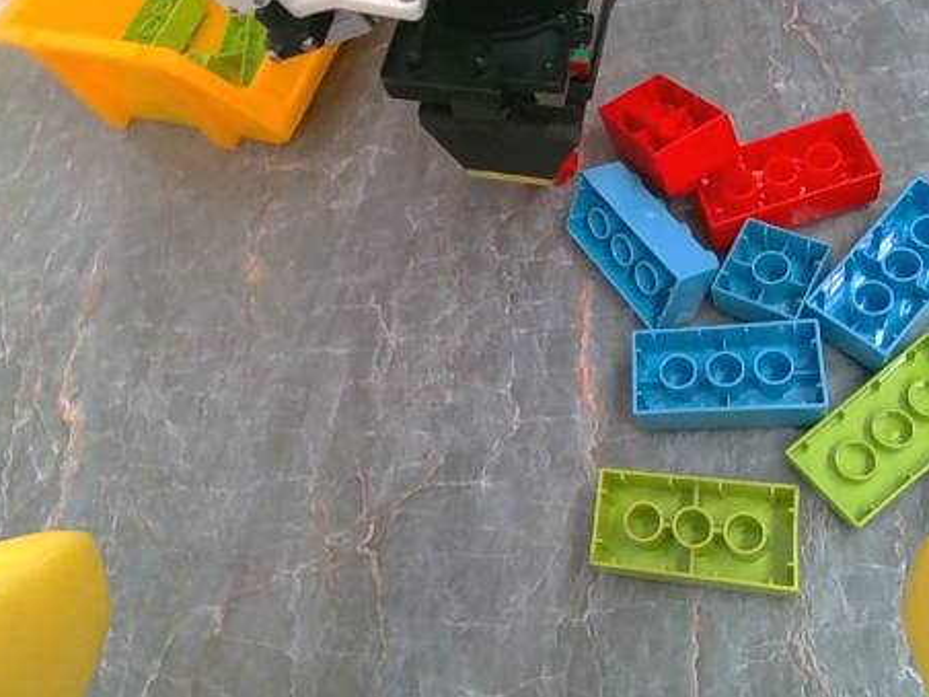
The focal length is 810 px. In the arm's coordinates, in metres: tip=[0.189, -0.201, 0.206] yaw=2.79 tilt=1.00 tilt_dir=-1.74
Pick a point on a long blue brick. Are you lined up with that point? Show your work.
Long blue brick: pixel (724, 373)
Going straight down, the gripper lands at: (689, 676)
Error right in the picture ≈ 0.026 m
Error up in the picture ≈ 0.095 m
Picture right, in the arm's axes = (cos(yaw), sin(yaw)) = (cos(2.79), sin(2.79)) = (-0.939, 0.344)
Picture up, in the arm's axes = (-sin(yaw), cos(yaw)) = (-0.344, -0.939)
Move = error right · picture right + error up · picture up = 0.026 · (-0.939, 0.344) + 0.095 · (-0.344, -0.939) = (-0.057, -0.080) m
Target = tip + move = (0.189, -0.201) + (-0.057, -0.080) = (0.132, -0.281) m
Distance to move = √((-0.057)² + (-0.080)²) = 0.098 m
Lined up (within 0.02 m)? 0.098 ≥ 0.02, so no
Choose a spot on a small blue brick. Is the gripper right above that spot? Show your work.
Small blue brick: pixel (648, 253)
Going straight down, the gripper lands at: (689, 676)
Error right in the picture ≈ 0.005 m (as if seen from straight overhead; perspective puts the point's pixel left of the landing spot)
Error up in the picture ≈ 0.143 m
Picture right, in the arm's axes = (cos(yaw), sin(yaw)) = (cos(2.79), sin(2.79)) = (-0.939, 0.344)
Picture up, in the arm's axes = (-sin(yaw), cos(yaw)) = (-0.344, -0.939)
Move = error right · picture right + error up · picture up = 0.005 · (-0.939, 0.344) + 0.143 · (-0.344, -0.939) = (-0.054, -0.133) m
Target = tip + move = (0.189, -0.201) + (-0.054, -0.133) = (0.135, -0.334) m
Distance to move = √((-0.054)² + (-0.133)²) = 0.144 m
Lined up (within 0.02 m)? 0.144 ≥ 0.02, so no
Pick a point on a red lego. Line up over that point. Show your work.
Red lego: pixel (802, 175)
Going straight down, the gripper lands at: (689, 676)
Error right in the picture ≈ 0.066 m
Error up in the picture ≈ 0.169 m
Picture right, in the arm's axes = (cos(yaw), sin(yaw)) = (cos(2.79), sin(2.79)) = (-0.939, 0.344)
Picture up, in the arm's axes = (-sin(yaw), cos(yaw)) = (-0.344, -0.939)
Move = error right · picture right + error up · picture up = 0.066 · (-0.939, 0.344) + 0.169 · (-0.344, -0.939) = (-0.120, -0.136) m
Target = tip + move = (0.189, -0.201) + (-0.120, -0.136) = (0.069, -0.337) m
Distance to move = √((-0.120)² + (-0.136)²) = 0.181 m
Lined up before moving (within 0.02 m)? 0.181 ≥ 0.02, so no
